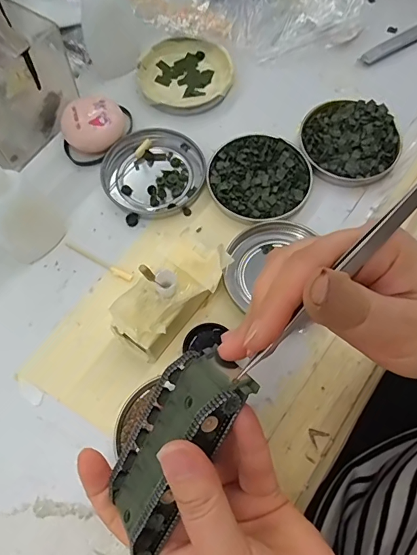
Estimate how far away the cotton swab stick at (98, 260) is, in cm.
31.4
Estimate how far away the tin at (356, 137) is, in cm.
34.0
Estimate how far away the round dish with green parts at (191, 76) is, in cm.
36.8
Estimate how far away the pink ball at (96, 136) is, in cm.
34.0
